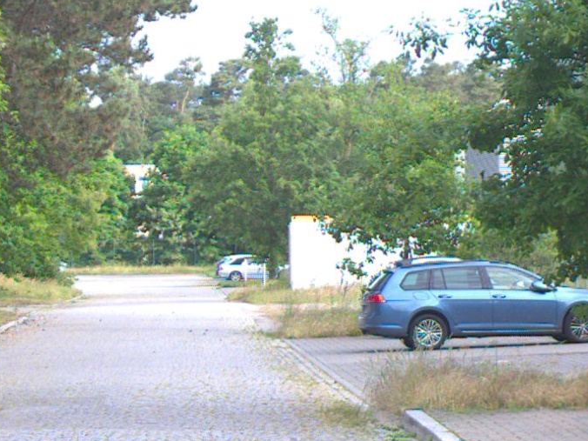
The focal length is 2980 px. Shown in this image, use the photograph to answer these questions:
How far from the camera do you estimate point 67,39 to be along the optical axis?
64.0m

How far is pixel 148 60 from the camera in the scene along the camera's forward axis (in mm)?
75618

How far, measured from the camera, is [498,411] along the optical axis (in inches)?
1061

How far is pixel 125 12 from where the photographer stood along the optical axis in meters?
65.3

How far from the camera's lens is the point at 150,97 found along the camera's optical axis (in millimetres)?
79341

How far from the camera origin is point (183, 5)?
73.6m

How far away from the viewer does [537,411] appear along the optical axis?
26.9m

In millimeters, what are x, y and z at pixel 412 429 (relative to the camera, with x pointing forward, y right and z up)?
(27312, 1085, -1902)

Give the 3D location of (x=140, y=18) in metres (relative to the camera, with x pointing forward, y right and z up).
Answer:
(70.26, -3.62, 4.73)

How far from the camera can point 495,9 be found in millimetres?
29634

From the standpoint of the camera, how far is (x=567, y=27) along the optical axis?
91.5 feet
